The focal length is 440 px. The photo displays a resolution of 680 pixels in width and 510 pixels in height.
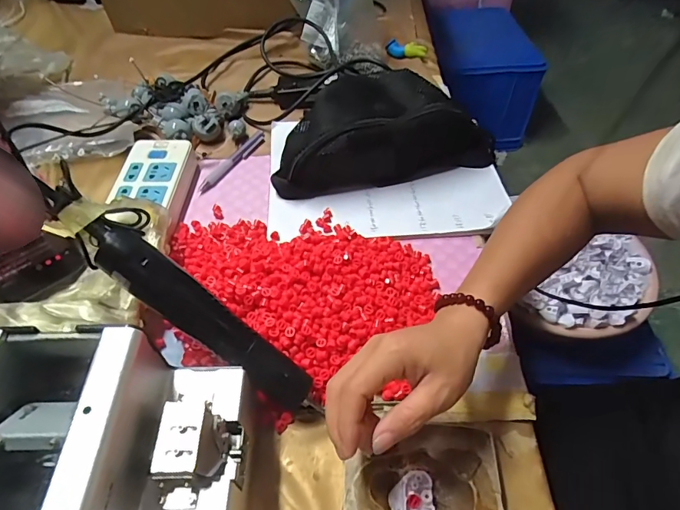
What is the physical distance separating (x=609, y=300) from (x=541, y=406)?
0.397 m

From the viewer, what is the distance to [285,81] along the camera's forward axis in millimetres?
729

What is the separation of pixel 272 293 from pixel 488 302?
198mm

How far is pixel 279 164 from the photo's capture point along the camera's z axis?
584 millimetres

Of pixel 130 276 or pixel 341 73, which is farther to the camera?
pixel 341 73

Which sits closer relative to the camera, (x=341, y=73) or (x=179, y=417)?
(x=179, y=417)

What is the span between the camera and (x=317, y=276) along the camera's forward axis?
17.43 inches

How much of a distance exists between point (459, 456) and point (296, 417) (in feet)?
0.456

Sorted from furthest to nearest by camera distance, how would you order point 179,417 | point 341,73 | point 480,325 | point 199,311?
point 341,73, point 199,311, point 480,325, point 179,417

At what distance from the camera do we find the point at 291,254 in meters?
0.463

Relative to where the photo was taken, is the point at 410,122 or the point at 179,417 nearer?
the point at 179,417

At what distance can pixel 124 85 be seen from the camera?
765 millimetres

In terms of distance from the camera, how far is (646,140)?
0.355m

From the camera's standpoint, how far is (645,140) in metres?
0.355

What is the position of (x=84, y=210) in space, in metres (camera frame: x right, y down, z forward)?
(-0.195, -0.034, 0.333)

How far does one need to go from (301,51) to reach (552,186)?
0.673m

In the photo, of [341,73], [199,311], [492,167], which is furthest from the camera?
[341,73]

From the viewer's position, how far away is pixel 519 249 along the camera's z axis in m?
0.361

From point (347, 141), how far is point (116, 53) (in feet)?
2.136

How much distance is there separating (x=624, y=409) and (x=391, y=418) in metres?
0.357

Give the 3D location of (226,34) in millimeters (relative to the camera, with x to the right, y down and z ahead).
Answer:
(-245, -473, 939)

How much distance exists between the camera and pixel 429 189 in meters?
0.566

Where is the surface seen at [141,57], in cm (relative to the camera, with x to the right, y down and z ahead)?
(-39.8, -39.7, 87.9)
